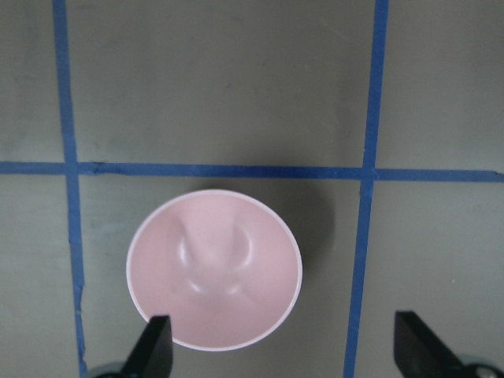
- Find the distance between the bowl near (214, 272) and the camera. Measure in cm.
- The camera is separated from the bowl near (214, 272) by 30.6 centimetres.
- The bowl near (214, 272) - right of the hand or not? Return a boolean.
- False
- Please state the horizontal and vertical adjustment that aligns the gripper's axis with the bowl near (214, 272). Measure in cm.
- The sideways and vertical offset from the gripper's axis to the bowl near (214, 272) is 4.6 centimetres left and 2.6 centimetres down.
